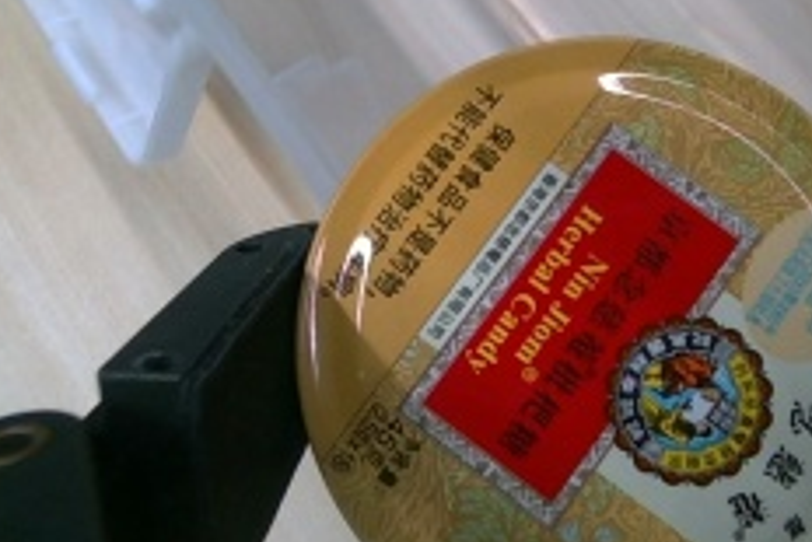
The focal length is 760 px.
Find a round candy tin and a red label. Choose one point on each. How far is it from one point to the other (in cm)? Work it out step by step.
Round candy tin: at (614, 358), depth: about 7.3 cm
Red label: at (635, 253), depth: about 7.4 cm
Offset across the image: about 1.0 cm
Depth offset = 7.4 - 7.3 = 0.1 cm
Total distance = sqrt(offset across the image^2 + depth offset^2) = sqrt(1.0^2 + 0.1^2) = 1.0 cm
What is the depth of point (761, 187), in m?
0.075
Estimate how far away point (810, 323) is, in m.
0.073
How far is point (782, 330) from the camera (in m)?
0.073
